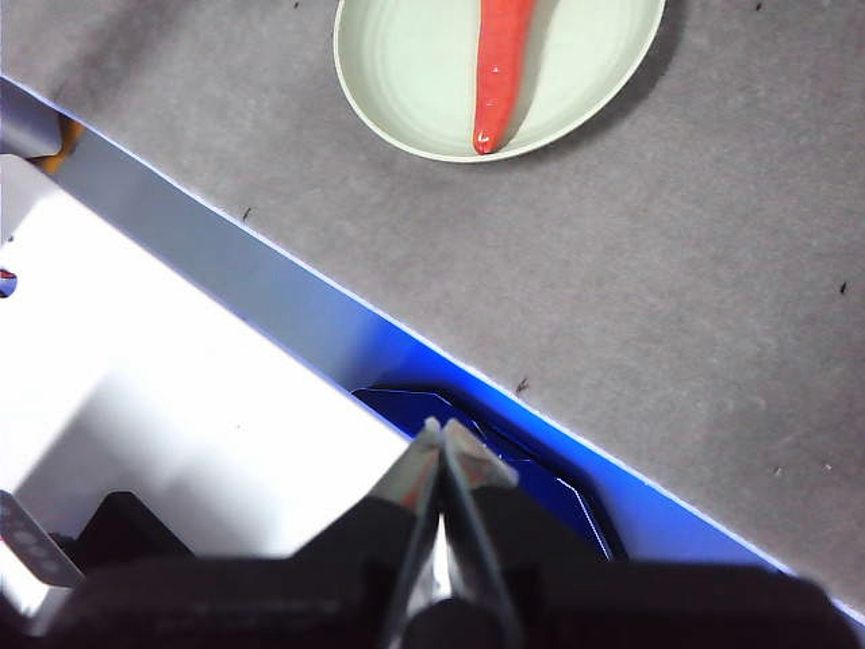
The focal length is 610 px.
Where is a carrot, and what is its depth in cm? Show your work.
Location: (493, 47)
Edge pixels: (477, 74), (519, 78)
Apparent span = √((519 − 477)² + (78 − 74)²) = 42 px
Actual span ≈ 2.4 cm
Depth = focal length × actual span ÷ apparent span = 610 × 2.4 ÷ 42 = 34.9 cm
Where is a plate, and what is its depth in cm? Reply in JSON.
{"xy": [403, 53], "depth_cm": 39.8}
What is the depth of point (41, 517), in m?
0.410
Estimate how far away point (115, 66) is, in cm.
47.0
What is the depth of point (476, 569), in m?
0.090
